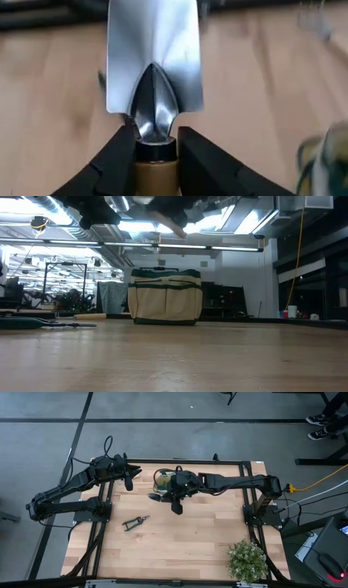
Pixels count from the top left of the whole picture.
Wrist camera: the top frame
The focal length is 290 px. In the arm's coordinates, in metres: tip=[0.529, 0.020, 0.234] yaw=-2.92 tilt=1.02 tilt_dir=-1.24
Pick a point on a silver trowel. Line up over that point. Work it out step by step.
Silver trowel: at (153, 28)
Going straight down, the gripper lands at: (159, 141)
Offset right in the image ≈ 0.002 m
Offset up in the image ≈ 0.028 m
Image right, in the arm's axes = (cos(yaw), sin(yaw)) = (cos(-2.92), sin(-2.92)) = (-0.976, -0.220)
Image up, in the arm's axes = (-sin(yaw), cos(yaw)) = (0.220, -0.976)
Move = offset right × image right + offset up × image up = 0.002 × (-0.976, -0.220) + 0.028 × (0.220, -0.976) = (0.004, -0.028) m
New position = tip + move = (0.529, 0.020) + (0.004, -0.028) = (0.533, -0.008) m
Length of the move = √(0.004² + (-0.028)²) = 0.028 m
Lined up to begin with (within 0.02 m)? 0.028 ≥ 0.02, so no
